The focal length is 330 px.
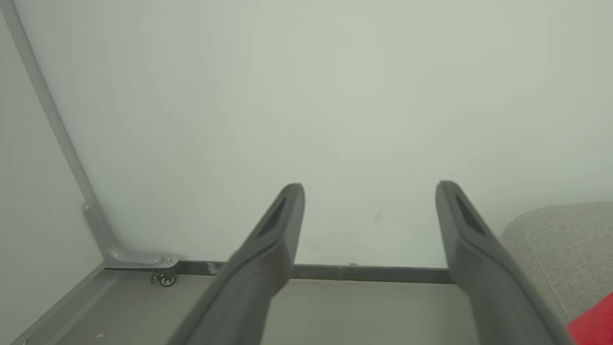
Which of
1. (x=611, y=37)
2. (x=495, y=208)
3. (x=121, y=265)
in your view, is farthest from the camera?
(x=121, y=265)

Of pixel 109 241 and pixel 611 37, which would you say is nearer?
pixel 611 37

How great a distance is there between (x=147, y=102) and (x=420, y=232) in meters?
0.731

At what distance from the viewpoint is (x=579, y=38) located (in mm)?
528

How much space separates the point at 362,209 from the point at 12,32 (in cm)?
93.2

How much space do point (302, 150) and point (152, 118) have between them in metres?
0.380

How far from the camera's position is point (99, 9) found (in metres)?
0.802

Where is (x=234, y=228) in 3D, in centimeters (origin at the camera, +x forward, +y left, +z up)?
(94.4, 19.9, -15.6)

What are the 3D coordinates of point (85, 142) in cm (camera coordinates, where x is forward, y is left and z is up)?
(96.4, 58.3, 7.5)

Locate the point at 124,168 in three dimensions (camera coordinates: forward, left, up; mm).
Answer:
(962, 487, 8)

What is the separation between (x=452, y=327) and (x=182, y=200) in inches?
30.49

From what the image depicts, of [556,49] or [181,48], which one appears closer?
[556,49]

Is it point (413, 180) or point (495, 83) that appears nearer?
point (495, 83)

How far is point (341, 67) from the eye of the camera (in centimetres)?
68.5

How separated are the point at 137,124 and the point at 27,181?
29.2 cm

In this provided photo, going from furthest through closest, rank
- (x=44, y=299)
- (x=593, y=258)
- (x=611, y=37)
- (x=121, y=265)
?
(x=121, y=265)
(x=44, y=299)
(x=611, y=37)
(x=593, y=258)

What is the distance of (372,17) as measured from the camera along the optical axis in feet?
2.059

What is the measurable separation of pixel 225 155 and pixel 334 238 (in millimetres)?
344

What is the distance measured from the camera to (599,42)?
519 millimetres

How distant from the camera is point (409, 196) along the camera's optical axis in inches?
29.72

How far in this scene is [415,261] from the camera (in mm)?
829

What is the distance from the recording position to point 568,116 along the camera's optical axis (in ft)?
1.916

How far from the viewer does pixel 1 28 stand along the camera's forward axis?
0.858 meters
